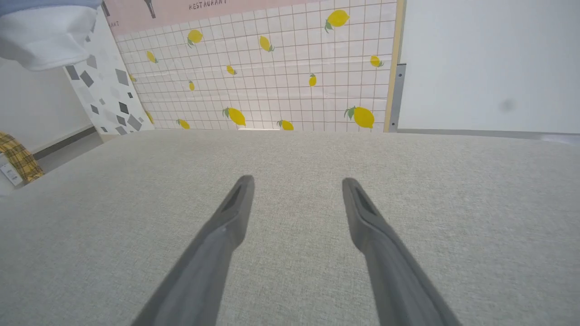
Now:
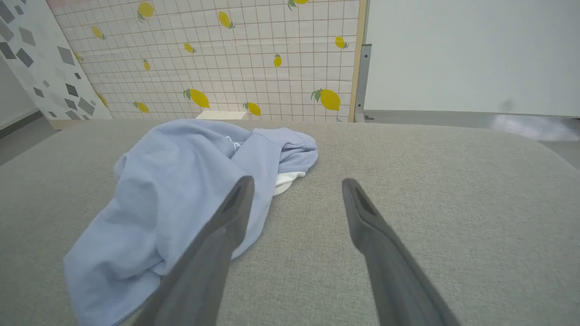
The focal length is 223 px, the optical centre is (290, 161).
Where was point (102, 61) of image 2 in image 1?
[153, 82]
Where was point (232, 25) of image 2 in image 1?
[271, 48]
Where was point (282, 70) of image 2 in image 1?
[316, 89]
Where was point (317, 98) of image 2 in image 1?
[350, 116]
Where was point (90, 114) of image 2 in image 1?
[137, 130]
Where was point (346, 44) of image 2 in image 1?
[381, 63]
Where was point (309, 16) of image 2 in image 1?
[345, 37]
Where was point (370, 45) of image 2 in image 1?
[405, 64]
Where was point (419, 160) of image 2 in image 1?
[473, 166]
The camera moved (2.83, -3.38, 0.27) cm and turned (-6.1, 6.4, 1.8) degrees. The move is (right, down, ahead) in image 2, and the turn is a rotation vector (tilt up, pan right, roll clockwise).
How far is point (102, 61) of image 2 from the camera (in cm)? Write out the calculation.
Same point in image 1: (153, 82)
Lens distortion: too large to triangulate
Depth by eye ≈ 99.1 cm
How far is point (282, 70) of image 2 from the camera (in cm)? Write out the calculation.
Same point in image 1: (316, 89)
Lens distortion: small
With the camera's turn undone = (316, 89) rotated by (6.1, -6.4, -1.8) degrees = (289, 62)
Shift in y = 62 - 70 = -8 px, too small to triangulate
Depth by eye ≈ 87.9 cm
